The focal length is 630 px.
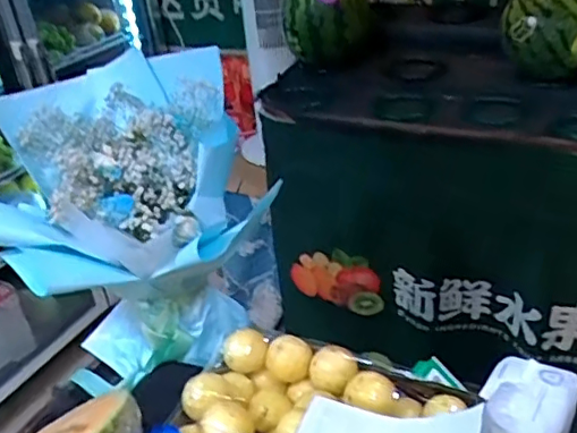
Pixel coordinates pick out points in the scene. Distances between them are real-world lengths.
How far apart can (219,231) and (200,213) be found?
3.3 cm

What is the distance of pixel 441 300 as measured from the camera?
1.619 meters

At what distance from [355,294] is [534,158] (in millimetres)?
633

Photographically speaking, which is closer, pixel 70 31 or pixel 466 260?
pixel 466 260

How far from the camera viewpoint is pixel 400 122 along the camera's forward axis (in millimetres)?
1498

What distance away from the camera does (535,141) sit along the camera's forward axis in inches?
53.78

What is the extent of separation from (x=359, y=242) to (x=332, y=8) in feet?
2.103

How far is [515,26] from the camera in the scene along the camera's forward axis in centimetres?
157.4

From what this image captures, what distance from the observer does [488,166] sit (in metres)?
1.438

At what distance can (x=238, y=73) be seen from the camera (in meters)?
2.542

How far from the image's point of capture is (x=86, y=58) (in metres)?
2.328

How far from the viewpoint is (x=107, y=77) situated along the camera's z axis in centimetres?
92.1

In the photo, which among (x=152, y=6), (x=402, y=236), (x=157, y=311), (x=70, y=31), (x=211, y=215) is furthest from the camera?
(x=152, y=6)

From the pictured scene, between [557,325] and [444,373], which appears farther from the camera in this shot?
[557,325]

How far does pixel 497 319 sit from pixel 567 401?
0.850 metres

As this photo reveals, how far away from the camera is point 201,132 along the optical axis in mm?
860

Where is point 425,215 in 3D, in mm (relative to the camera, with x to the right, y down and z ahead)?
(341, -1, 1550)

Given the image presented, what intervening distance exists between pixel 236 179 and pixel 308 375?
55.81 inches

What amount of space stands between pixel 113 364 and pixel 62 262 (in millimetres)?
257

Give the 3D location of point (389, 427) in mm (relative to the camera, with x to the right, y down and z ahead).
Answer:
(95, 199, 588)

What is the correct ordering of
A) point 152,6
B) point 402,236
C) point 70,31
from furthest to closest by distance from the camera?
point 152,6 → point 70,31 → point 402,236

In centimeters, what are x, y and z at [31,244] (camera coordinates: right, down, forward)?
(-31.0, 3.3, 76.3)

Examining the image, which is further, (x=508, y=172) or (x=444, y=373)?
(x=508, y=172)
